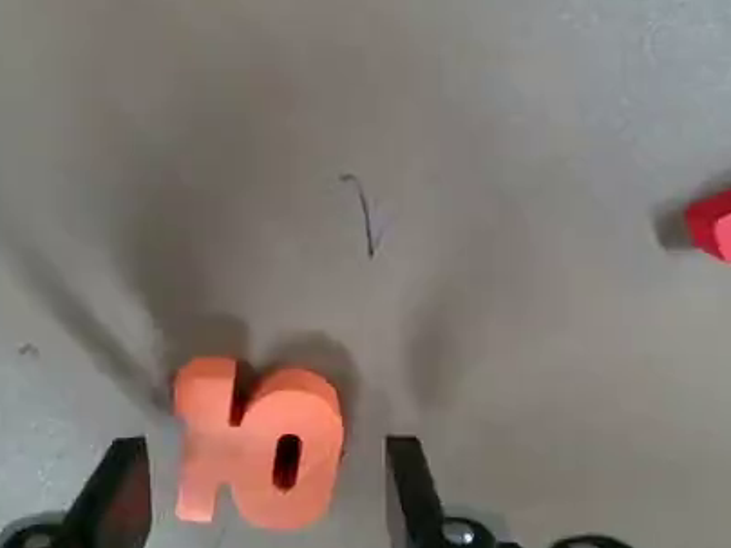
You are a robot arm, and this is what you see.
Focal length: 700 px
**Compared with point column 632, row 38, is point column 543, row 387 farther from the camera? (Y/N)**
Y

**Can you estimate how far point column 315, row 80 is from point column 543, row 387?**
about 94 millimeters

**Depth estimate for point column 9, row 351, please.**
about 161 millimeters

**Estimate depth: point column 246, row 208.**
about 158 millimeters

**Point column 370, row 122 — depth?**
about 155 millimeters

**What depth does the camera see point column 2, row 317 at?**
about 159 millimeters

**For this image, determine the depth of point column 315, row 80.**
about 151 millimeters

